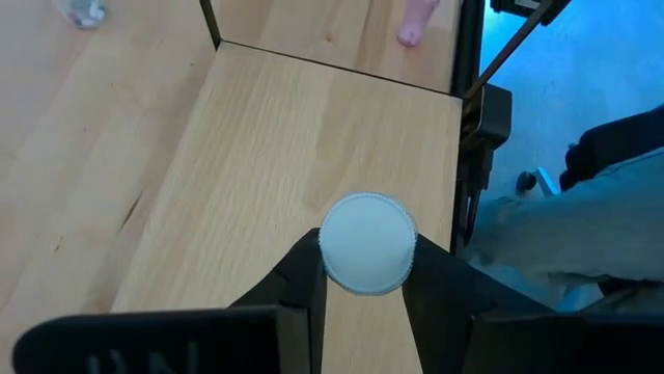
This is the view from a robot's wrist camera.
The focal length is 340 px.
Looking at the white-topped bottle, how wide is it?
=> 3cm.
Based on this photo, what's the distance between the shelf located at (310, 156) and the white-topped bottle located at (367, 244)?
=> 16cm.
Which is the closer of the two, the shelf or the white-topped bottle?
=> The white-topped bottle.
